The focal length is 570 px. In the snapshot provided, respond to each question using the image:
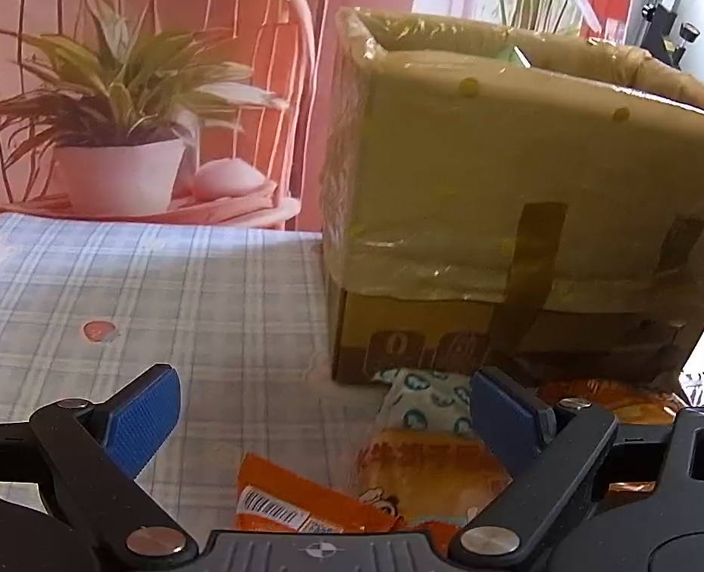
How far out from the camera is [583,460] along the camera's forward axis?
0.265 ft

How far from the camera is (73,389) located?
33.7 centimetres

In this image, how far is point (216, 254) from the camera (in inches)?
19.39

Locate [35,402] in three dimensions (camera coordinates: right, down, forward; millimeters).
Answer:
(-203, 80, 321)

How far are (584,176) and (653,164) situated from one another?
0.047 m

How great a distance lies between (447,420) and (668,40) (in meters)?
1.341

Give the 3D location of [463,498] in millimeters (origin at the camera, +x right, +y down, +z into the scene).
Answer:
(56, 106, 263)

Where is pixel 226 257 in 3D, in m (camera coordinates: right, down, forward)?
(-0.110, -0.024, 0.488)

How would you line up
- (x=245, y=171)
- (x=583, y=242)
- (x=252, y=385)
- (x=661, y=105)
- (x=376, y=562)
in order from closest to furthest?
1. (x=376, y=562)
2. (x=661, y=105)
3. (x=583, y=242)
4. (x=252, y=385)
5. (x=245, y=171)

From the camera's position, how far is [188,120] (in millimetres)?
550

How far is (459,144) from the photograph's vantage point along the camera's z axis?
0.910 feet

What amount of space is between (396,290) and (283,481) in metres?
0.133

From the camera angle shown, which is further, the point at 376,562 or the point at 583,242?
the point at 583,242

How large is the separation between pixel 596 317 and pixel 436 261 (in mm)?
122

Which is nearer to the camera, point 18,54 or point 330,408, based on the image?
point 330,408

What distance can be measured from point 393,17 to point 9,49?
35.8cm

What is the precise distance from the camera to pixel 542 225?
307mm

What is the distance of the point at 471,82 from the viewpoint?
25.9 cm

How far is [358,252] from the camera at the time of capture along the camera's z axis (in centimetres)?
31.4

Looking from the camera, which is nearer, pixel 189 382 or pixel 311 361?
pixel 189 382

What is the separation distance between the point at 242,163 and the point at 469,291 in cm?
36.9

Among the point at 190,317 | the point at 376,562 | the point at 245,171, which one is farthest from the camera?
the point at 245,171

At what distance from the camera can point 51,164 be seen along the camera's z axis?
0.513 m
